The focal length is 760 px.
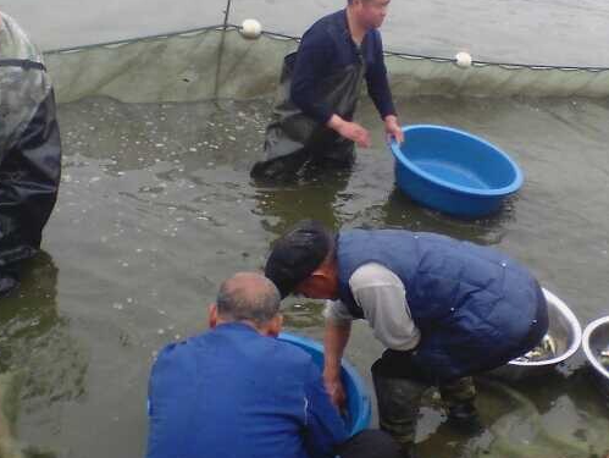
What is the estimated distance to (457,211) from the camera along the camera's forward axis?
6200mm

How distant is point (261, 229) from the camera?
236 inches

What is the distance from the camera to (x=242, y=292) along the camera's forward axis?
9.09 feet

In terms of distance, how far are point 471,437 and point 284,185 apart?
3.00 meters

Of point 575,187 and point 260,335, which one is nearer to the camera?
point 260,335

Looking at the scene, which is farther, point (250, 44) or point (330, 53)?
point (250, 44)

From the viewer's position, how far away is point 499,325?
3.56 metres

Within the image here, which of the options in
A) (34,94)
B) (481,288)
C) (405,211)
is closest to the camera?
(481,288)

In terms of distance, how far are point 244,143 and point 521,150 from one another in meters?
2.83

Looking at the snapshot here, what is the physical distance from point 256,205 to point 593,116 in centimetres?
443

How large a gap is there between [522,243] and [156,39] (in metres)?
3.83

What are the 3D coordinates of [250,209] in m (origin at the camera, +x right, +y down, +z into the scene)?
(-0.43, -0.16, 6.22)

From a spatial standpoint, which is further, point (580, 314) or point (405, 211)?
point (405, 211)

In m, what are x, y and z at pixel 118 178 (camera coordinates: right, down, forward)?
(-1.49, -0.41, 6.37)

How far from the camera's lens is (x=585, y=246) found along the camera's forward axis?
20.4 feet

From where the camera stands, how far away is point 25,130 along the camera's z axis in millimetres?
4608

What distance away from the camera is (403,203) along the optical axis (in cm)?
654

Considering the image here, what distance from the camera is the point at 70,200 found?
604 cm

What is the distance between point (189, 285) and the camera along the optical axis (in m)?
5.35

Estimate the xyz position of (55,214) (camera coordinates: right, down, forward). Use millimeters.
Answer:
(-1835, -107, 5875)

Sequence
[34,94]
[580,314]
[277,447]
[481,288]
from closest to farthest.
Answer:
1. [277,447]
2. [481,288]
3. [34,94]
4. [580,314]

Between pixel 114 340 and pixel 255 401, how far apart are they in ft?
8.21

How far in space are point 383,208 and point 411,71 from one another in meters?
2.24
